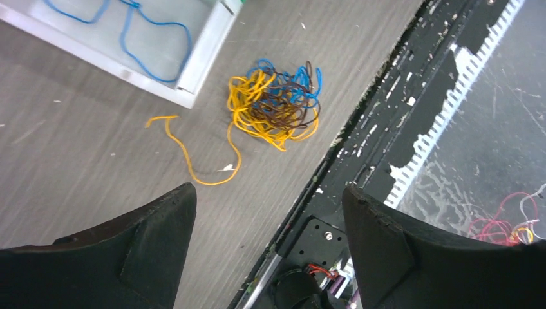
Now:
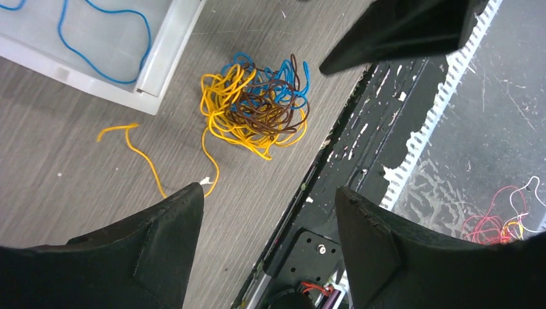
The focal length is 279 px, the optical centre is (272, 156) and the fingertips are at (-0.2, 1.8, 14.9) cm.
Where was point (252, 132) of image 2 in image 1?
[270, 127]
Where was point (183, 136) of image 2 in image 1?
[212, 127]
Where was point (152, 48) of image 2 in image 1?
[191, 53]
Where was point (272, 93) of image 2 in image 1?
[288, 94]
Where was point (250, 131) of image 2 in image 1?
[269, 126]
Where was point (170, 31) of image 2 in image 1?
[206, 40]
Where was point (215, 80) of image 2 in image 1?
[241, 82]
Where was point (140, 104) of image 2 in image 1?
[178, 99]
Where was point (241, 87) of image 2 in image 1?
[262, 88]
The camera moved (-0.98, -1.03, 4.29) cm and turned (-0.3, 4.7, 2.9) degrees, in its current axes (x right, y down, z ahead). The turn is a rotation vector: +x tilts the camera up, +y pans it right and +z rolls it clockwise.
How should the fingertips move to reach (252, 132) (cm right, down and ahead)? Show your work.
In image 1: (270, 127)
Lens distortion: small
With the camera's turn undone = (270, 127) rotated by (0.3, -4.7, -2.9) degrees = (246, 126)
Disparity in x = 246 - 252 = -6 px, too small to triangulate
Depth by eye ≈ 26.5 cm
Right of the camera = (x - centre x) × depth / focal length = (252 - 272) × 26.5 / 279 = -1.9 cm
Down from the camera = (y - centre y) × depth / focal length = (132 - 156) × 26.5 / 279 = -2.3 cm
Offset = (right, down, depth) - fingertips = (-1.9, -2.3, 26.5) - (-0.2, 1.8, 14.9) = (-1.7, -4.1, 11.6) cm
If I closed now, would that point be between the fingertips? no
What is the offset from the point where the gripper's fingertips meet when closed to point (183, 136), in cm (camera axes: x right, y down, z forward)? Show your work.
In image 1: (212, 127)
Lens distortion: small
With the camera's turn undone = (212, 127) rotated by (0.3, -4.7, -2.9) degrees = (186, 129)
Disparity in y = 129 - 136 = -7 px, too small to triangulate
Depth by eye ≈ 27.5 cm
Right of the camera = (x - centre x) × depth / focal length = (183 - 272) × 27.5 / 279 = -8.8 cm
Down from the camera = (y - centre y) × depth / focal length = (136 - 156) × 27.5 / 279 = -2.0 cm
Offset = (right, down, depth) - fingertips = (-8.8, -2.0, 27.5) - (-0.2, 1.8, 14.9) = (-8.6, -3.8, 12.6) cm
If I closed now, would that point be between the fingertips? no
